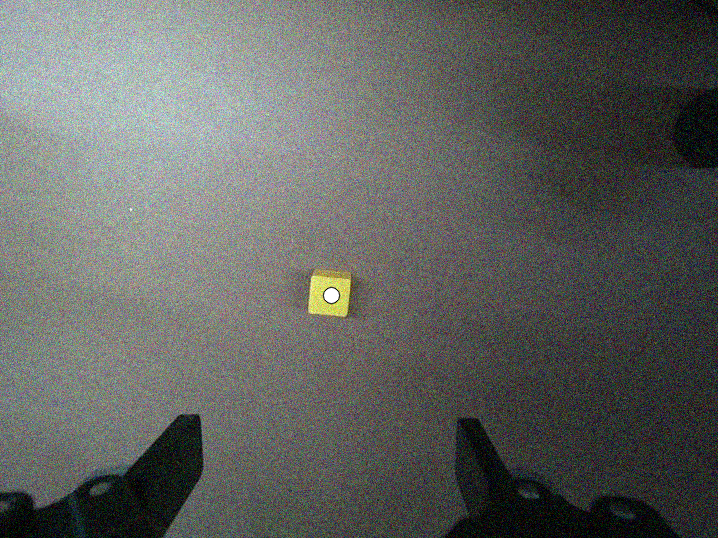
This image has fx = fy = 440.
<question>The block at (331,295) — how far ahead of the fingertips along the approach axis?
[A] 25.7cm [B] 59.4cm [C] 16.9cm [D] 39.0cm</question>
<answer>[D] 39.0cm</answer>
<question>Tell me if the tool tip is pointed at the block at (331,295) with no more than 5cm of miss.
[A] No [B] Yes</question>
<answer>[B] Yes</answer>
